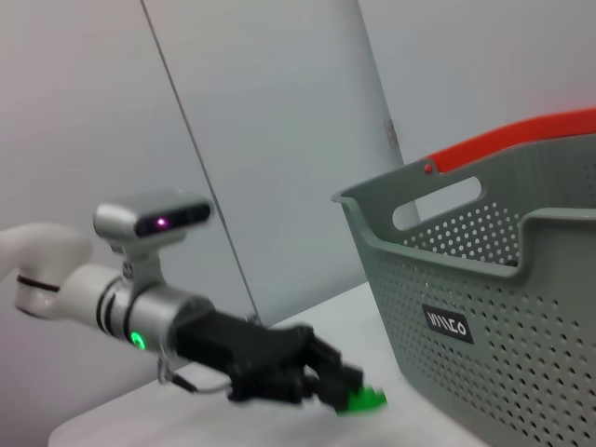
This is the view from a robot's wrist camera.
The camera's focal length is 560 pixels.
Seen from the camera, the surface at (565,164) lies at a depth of 58.4 cm.
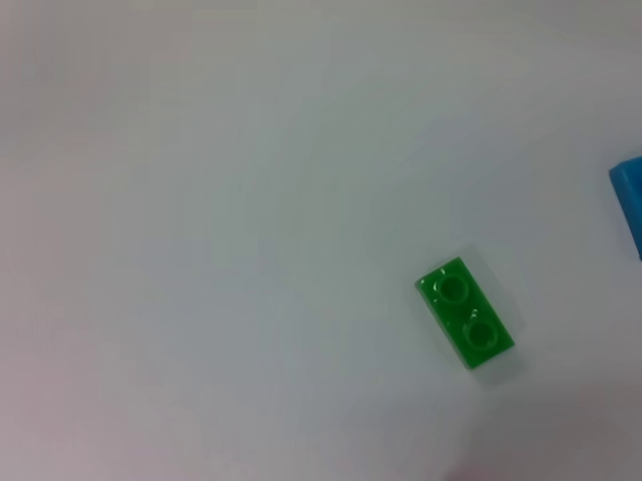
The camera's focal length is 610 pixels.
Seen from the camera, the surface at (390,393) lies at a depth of 19.1 cm.
